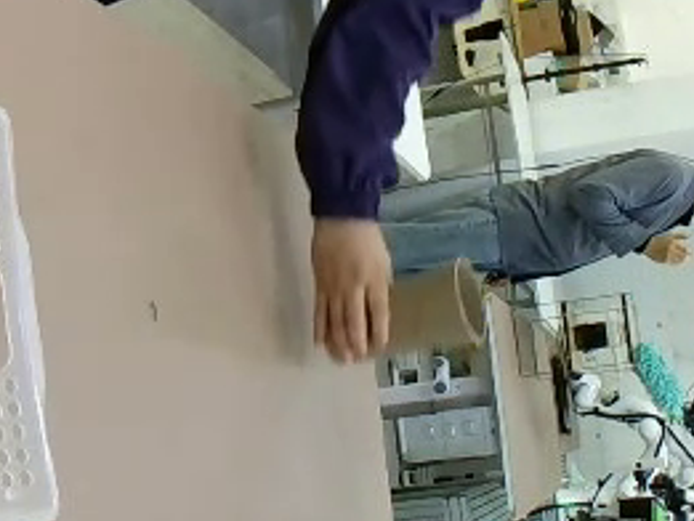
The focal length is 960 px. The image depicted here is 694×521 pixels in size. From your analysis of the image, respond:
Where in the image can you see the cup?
(440, 307)

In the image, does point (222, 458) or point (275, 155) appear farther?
point (275, 155)

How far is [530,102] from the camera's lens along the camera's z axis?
184.52 inches

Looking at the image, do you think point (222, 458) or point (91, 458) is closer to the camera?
point (91, 458)

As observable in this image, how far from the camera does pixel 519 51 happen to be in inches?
177.55

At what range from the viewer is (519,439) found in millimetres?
2872

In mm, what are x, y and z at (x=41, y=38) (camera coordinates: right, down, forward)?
(-213, -156, 638)

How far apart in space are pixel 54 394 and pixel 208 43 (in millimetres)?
2611

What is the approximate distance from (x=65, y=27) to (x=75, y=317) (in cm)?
21.1

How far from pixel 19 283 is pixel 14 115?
0.18 meters

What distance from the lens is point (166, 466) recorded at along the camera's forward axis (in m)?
0.71

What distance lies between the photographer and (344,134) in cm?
85.2

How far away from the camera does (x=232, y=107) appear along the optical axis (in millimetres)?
940

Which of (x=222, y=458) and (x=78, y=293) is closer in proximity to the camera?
(x=78, y=293)

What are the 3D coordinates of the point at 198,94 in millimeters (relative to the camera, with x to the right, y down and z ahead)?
(-136, -152, 863)

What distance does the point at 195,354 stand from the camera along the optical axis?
2.570 ft

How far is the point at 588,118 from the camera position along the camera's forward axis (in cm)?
455.4

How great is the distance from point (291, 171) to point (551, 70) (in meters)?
3.76
